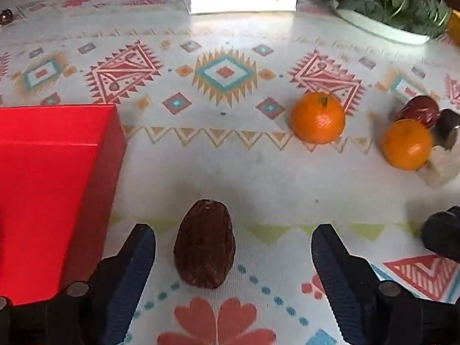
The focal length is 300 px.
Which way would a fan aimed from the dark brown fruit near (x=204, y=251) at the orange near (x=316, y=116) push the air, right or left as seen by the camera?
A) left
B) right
B
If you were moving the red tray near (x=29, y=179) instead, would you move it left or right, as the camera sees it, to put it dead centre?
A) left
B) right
B
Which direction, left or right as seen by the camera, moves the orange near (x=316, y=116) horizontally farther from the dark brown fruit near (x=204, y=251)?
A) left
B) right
B
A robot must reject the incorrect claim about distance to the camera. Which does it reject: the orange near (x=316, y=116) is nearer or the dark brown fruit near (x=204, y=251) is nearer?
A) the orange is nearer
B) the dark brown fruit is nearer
A
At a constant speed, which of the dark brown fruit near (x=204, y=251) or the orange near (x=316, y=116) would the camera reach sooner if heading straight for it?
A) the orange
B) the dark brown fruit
B
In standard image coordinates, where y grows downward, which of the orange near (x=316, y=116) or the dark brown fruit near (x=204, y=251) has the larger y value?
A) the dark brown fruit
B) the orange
A
